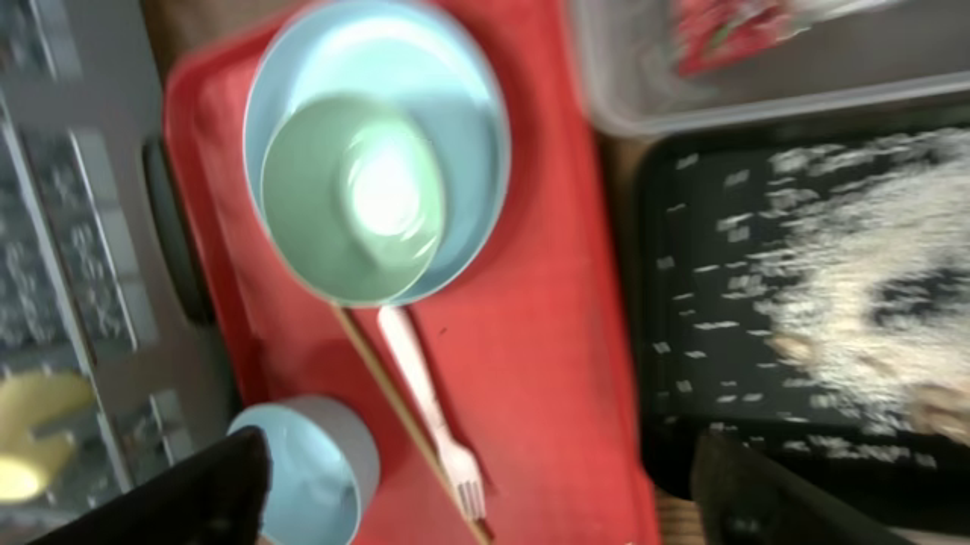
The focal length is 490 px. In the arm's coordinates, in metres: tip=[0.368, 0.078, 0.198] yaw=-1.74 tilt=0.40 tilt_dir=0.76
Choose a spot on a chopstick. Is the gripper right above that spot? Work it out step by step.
Chopstick: pixel (416, 432)
Where the gripper would land: (593, 269)
Offset right in the picture ≈ -0.118 m
Offset up in the picture ≈ -0.126 m
Picture right, in the arm's axes = (cos(yaw), sin(yaw)) = (cos(-1.74), sin(-1.74)) = (-0.168, -0.986)
Picture up, in the arm's axes = (-sin(yaw), cos(yaw)) = (0.986, -0.168)
Move = offset right × picture right + offset up × picture up = -0.118 × (-0.168, -0.986) + (-0.126) × (0.986, -0.168) = (-0.104, 0.138) m
New position = tip + move = (0.368, 0.078) + (-0.104, 0.138) = (0.264, 0.216) m
Length of the move = √((-0.104)² + 0.138²) = 0.173 m
Lined up (within 0.02 m)? 0.173 ≥ 0.02, so no
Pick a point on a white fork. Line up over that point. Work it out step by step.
White fork: pixel (459, 462)
Where the gripper would land: (593, 269)
Offset right in the picture ≈ -0.084 m
Offset up in the picture ≈ -0.142 m
Picture right, in the arm's axes = (cos(yaw), sin(yaw)) = (cos(-1.74), sin(-1.74)) = (-0.168, -0.986)
Picture up, in the arm's axes = (-sin(yaw), cos(yaw)) = (0.986, -0.168)
Move = offset right × picture right + offset up × picture up = -0.084 × (-0.168, -0.986) + (-0.142) × (0.986, -0.168) = (-0.126, 0.107) m
New position = tip + move = (0.368, 0.078) + (-0.126, 0.107) = (0.242, 0.185) m
Length of the move = √((-0.126)² + 0.107²) = 0.165 m
Lined up to begin with (within 0.02 m)? 0.165 ≥ 0.02, so no
